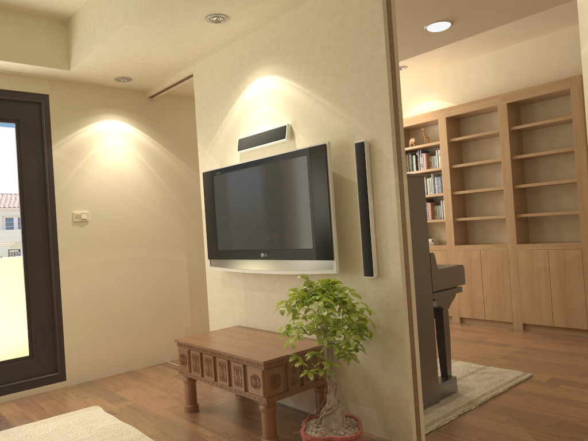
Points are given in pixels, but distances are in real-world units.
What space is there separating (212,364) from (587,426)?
217 cm

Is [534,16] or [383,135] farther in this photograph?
[534,16]

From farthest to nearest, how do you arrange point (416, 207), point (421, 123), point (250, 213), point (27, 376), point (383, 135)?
point (421, 123) > point (27, 376) > point (250, 213) > point (416, 207) > point (383, 135)

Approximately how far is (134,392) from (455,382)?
2.42 meters

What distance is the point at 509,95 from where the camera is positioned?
522 cm

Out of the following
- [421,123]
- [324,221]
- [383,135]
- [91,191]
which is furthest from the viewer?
[421,123]

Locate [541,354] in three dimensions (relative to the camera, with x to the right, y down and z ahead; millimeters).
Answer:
(2080, 1128, 4285)

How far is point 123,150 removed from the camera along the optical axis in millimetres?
4714

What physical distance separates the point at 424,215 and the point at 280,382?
4.54ft

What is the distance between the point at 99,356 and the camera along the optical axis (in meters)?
4.47

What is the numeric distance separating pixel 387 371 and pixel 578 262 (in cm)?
296

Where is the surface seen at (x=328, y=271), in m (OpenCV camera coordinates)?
(0.20, 0.30, 2.97)

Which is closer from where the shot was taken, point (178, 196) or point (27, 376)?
point (27, 376)

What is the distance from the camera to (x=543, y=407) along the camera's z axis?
3126mm

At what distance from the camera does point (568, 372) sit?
3.76m

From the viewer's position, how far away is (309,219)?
3058mm

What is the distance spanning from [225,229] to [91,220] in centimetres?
149

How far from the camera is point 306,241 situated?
3080 millimetres

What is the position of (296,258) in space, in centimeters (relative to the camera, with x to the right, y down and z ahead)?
(1, 24, 316)

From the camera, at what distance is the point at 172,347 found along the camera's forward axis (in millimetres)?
4929

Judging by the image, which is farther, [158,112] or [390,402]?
[158,112]

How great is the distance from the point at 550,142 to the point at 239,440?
4257 mm

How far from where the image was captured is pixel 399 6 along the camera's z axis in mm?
3325
